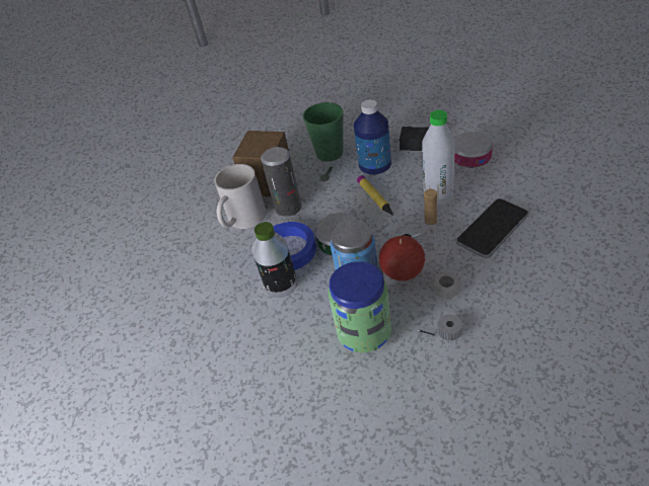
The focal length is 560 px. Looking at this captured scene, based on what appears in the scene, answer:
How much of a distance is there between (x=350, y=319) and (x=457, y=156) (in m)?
0.489

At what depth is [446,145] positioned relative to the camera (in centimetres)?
97.2

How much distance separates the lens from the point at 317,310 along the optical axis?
93.1cm

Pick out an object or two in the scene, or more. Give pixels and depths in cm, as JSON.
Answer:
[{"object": "gear", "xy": [449, 327], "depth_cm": 84.6}, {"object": "bottle", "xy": [274, 261], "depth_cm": 89.9}, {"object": "marker", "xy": [374, 194], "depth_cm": 108.6}, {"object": "jar", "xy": [353, 243], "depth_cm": 88.5}]

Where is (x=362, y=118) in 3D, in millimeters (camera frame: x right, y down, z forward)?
(74, -241, 1087)

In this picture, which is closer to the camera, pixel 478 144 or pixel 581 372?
pixel 581 372

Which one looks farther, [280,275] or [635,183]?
[635,183]

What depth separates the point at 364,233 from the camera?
89.7 centimetres

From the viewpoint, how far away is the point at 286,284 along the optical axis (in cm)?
94.3

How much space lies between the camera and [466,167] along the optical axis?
1128 millimetres

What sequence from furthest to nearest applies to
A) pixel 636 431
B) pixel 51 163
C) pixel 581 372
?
pixel 51 163, pixel 581 372, pixel 636 431

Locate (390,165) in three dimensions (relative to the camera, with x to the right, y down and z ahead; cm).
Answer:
(13.9, -16.2, 116.8)

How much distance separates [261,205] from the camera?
3.568 ft

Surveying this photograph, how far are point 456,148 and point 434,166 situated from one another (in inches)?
5.89

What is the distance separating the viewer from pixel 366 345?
2.757ft

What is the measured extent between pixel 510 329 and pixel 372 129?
0.467 metres

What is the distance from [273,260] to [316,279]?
112 mm

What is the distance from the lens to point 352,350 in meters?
0.858
